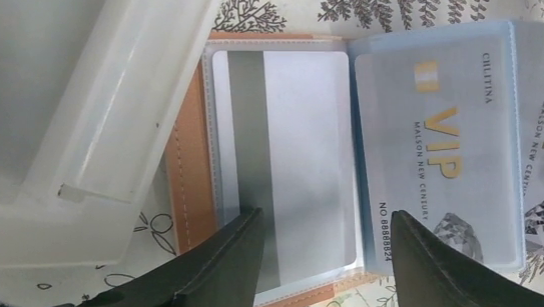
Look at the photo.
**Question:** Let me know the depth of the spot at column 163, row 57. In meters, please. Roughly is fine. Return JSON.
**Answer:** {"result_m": 0.11}

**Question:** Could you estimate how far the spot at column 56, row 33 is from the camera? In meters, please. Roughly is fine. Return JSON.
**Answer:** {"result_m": 0.13}

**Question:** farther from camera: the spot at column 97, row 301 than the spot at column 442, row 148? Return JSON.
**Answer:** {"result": false}

